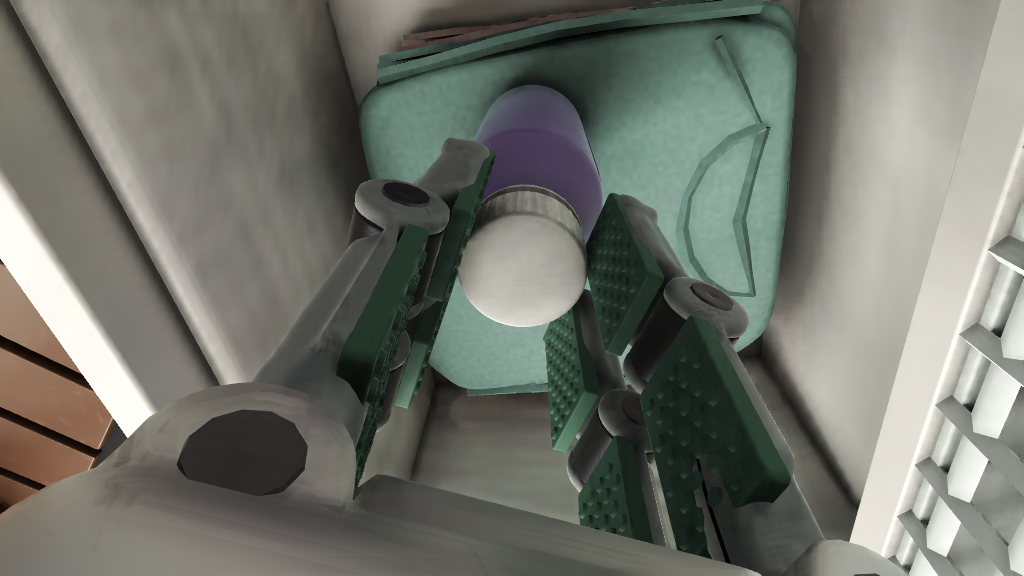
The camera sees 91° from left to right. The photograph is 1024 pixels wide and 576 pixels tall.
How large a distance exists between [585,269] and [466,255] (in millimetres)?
30

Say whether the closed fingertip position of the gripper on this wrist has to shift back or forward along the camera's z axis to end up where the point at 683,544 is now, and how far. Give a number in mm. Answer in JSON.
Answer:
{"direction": "back", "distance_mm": 62}

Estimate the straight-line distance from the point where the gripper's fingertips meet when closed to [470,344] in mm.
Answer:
202

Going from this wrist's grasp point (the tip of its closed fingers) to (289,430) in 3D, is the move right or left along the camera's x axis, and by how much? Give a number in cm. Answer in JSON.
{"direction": "left", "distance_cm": 1.9}

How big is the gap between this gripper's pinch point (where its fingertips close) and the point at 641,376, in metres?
0.043

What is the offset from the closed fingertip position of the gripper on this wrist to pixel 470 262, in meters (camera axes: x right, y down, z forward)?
(-0.013, -0.005, 0.001)

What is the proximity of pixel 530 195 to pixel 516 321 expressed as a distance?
3.4cm

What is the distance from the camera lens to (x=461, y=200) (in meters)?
0.095

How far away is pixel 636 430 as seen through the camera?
0.102m

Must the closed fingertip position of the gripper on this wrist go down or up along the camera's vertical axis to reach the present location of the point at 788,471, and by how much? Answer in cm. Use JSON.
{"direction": "down", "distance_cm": 2.2}

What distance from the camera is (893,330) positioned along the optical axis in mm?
241

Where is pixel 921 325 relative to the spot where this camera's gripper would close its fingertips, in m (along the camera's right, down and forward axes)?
(0.115, 0.012, 0.017)

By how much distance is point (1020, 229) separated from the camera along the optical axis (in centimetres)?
11.5

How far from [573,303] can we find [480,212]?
0.114 feet

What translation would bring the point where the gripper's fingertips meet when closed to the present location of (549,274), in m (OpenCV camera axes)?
(0.007, -0.002, 0.002)

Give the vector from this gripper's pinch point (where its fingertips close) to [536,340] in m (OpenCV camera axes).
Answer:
(0.013, 0.034, 0.191)

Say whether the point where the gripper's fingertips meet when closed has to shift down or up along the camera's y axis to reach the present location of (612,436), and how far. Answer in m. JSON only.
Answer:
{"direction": "down", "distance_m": 0.031}

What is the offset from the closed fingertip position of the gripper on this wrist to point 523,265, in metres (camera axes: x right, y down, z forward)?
(0.001, -0.005, 0.001)

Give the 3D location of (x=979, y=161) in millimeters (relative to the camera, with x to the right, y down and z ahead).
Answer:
(110, -30, 120)

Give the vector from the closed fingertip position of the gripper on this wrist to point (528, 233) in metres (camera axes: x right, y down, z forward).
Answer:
(0.002, -0.012, -0.004)
